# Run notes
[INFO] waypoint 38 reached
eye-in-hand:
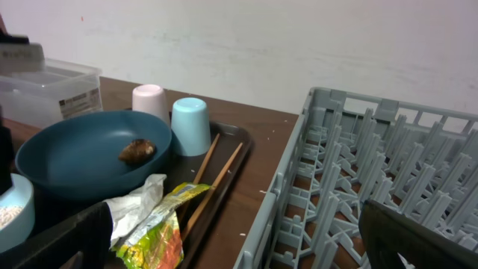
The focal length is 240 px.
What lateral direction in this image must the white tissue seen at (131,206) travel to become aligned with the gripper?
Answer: right
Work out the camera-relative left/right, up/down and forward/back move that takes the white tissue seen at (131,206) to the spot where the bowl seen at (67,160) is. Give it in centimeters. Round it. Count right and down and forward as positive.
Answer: [-15, -4, 11]
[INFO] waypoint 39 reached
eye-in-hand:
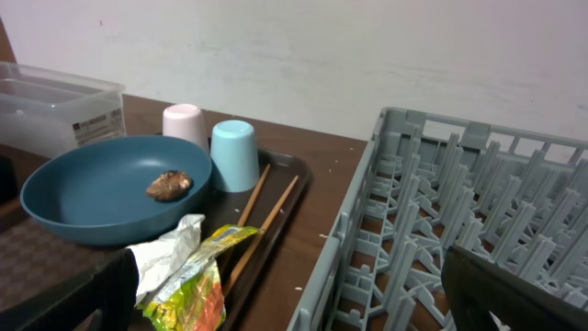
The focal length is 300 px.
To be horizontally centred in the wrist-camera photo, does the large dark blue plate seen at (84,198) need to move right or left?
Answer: right
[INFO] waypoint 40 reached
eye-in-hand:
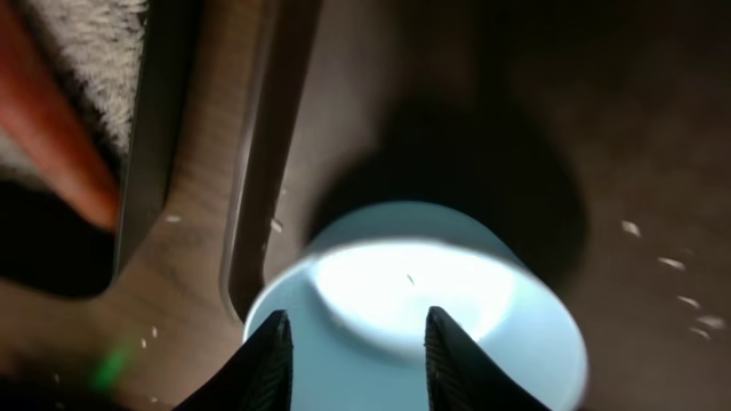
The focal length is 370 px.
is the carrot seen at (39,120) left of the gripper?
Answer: yes
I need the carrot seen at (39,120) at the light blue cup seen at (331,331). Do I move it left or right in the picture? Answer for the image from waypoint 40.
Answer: right
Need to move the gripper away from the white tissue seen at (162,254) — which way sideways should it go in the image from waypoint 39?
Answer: right
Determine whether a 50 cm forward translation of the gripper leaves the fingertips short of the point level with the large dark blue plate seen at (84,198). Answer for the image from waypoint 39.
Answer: no
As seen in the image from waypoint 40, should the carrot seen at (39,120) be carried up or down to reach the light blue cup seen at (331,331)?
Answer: down
